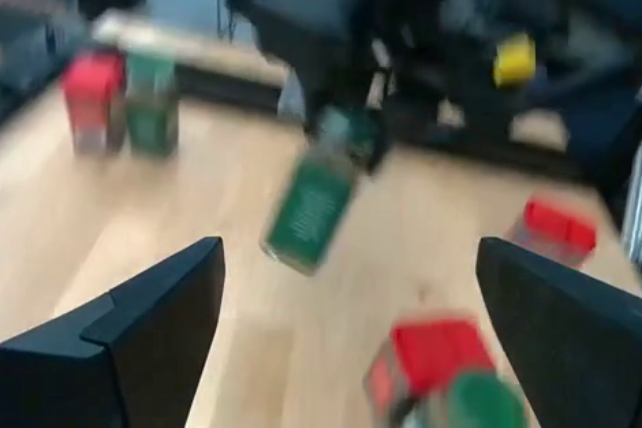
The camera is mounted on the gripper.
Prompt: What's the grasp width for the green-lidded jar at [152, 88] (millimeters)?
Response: 49 mm

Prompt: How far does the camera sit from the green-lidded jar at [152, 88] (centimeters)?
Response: 42.2 cm

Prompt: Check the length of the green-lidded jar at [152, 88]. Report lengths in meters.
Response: 0.104 m

